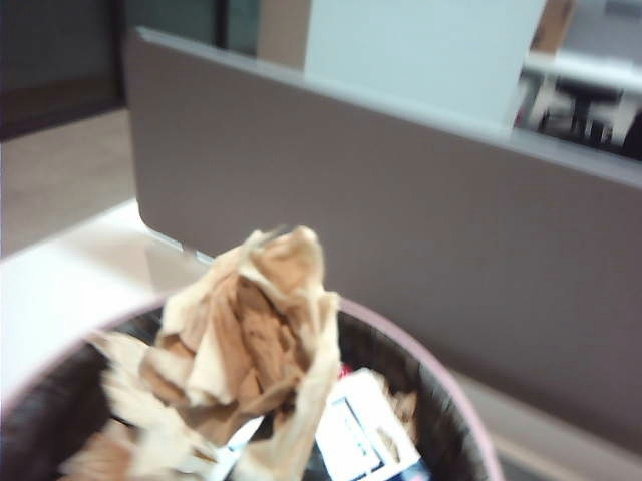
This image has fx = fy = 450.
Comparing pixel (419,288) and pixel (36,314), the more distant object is pixel (36,314).
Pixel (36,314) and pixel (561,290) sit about 26 inches from each other.
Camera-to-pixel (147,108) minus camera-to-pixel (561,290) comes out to 7 inches.
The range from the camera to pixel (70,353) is 10 inches.
